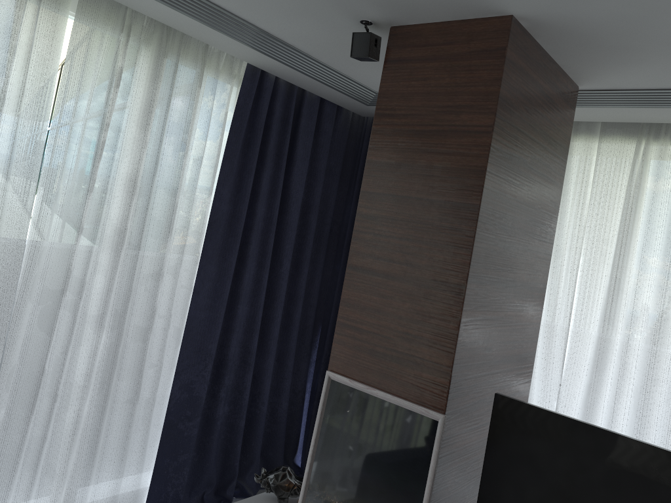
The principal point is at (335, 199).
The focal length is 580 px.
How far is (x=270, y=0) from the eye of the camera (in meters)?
2.22

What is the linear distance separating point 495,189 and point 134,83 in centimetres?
179

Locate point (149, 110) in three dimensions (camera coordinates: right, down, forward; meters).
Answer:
(-0.89, -0.43, 2.78)

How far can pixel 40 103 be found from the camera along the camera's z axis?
241 centimetres

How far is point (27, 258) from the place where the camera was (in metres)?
2.44

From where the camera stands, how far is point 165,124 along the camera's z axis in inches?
113

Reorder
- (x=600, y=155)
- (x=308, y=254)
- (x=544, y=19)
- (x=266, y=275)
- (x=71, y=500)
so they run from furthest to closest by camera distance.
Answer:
(x=308, y=254) → (x=266, y=275) → (x=600, y=155) → (x=71, y=500) → (x=544, y=19)

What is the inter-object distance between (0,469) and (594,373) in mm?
2798

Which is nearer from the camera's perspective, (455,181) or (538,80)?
(455,181)

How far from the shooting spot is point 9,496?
2471 millimetres

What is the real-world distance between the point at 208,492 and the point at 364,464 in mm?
1806

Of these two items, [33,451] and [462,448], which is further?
[33,451]

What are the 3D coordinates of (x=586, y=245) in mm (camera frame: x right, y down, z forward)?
(1354, 249, 3126)

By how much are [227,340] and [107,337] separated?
0.75 meters

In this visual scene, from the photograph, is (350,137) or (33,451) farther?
(350,137)

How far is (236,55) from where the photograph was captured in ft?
10.1

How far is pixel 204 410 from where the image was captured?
334cm

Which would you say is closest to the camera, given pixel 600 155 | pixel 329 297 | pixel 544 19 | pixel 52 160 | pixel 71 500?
pixel 544 19

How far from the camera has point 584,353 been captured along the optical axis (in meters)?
3.07

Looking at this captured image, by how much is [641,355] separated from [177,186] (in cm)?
249

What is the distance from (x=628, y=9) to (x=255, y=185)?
2.19m

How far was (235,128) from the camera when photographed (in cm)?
322

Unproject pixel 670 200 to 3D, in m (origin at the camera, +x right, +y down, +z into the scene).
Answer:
(1.70, 0.00, 2.95)
